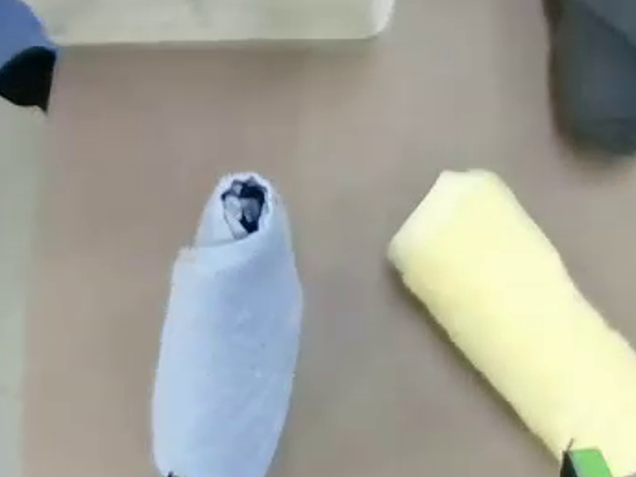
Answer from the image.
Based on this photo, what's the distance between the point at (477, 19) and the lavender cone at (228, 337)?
32 centimetres
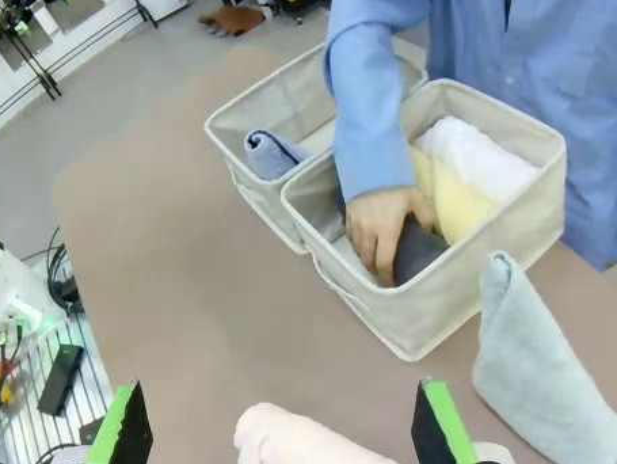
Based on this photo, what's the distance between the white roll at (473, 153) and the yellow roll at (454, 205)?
9 centimetres
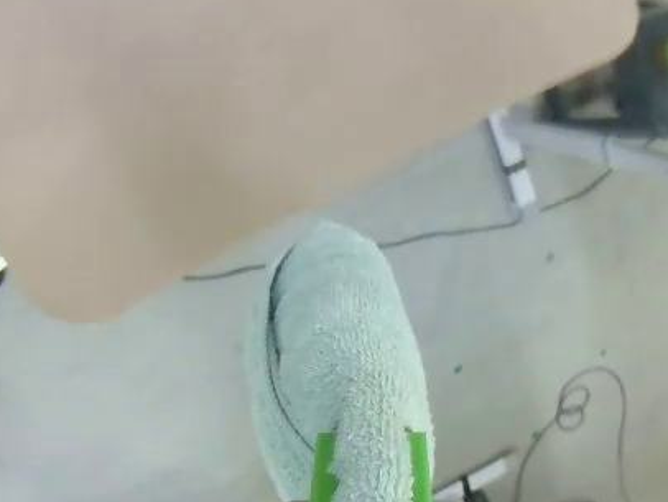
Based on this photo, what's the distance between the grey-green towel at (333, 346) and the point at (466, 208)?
140 centimetres
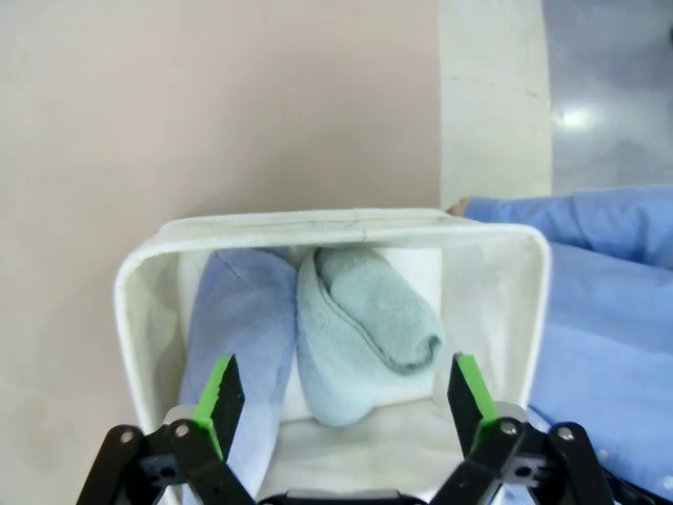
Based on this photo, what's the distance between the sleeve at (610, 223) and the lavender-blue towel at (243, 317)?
41 centimetres
